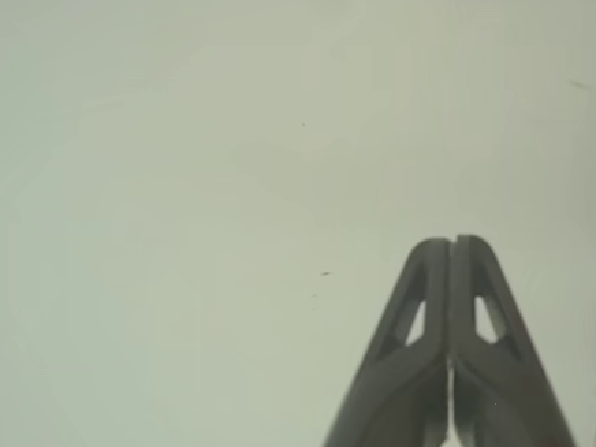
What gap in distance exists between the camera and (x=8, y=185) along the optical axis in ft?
1.770

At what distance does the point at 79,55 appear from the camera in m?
0.501

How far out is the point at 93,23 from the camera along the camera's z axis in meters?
0.492

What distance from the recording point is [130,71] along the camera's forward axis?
0.499 meters

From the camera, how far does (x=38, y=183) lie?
0.536 m
